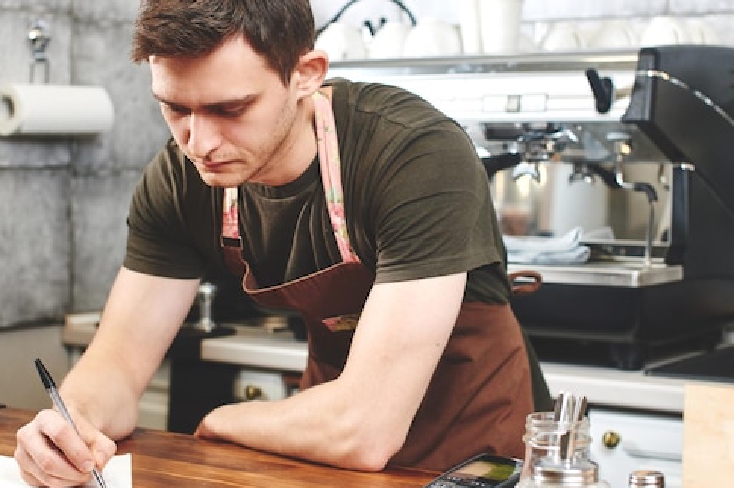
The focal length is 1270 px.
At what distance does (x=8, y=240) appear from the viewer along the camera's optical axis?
125 inches

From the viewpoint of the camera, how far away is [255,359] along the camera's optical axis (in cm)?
296

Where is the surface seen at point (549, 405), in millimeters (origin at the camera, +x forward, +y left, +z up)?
(2145, -309, -273)

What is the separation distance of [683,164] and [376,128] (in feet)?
3.32

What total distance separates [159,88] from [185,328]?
1644 mm

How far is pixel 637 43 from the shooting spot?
2.89 metres

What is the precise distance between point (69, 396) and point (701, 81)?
1452 millimetres

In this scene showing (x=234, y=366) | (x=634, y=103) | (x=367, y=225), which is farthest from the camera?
(x=234, y=366)

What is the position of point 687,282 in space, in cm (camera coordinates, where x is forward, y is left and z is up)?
(267, -68, -8)

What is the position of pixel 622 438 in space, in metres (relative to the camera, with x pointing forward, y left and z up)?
(2.48, -0.50, -0.38)

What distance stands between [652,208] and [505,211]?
410 mm

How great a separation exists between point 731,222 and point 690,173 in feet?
0.83

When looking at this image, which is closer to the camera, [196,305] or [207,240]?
[207,240]

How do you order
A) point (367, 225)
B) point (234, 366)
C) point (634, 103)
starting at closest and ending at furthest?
point (367, 225), point (634, 103), point (234, 366)

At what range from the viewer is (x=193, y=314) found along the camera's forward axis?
330cm

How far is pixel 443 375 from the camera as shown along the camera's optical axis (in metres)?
1.91

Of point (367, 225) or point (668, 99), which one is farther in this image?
point (668, 99)

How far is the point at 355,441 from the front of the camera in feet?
5.26

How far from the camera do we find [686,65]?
8.37ft

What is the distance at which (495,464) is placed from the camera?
1476 millimetres

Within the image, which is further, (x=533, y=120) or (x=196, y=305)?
(x=196, y=305)

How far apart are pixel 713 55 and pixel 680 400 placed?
752 millimetres

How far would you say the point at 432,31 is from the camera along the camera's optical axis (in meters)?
2.92
